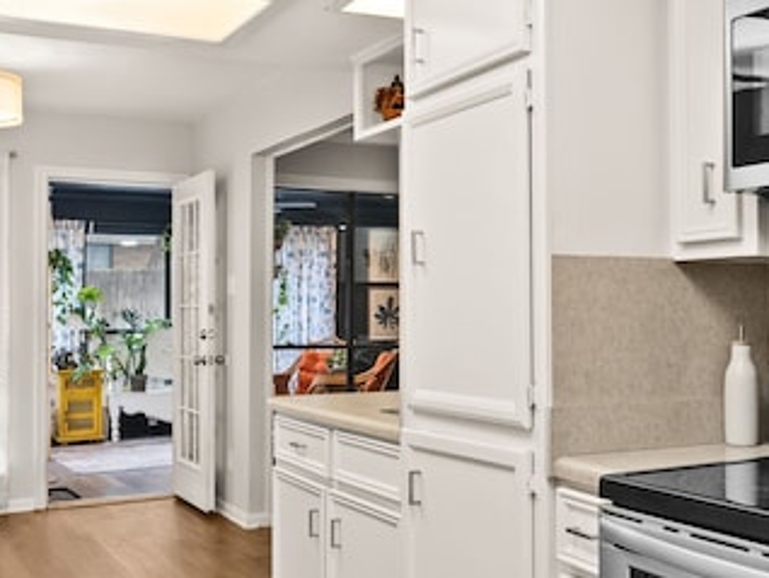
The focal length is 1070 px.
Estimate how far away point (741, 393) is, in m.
2.418
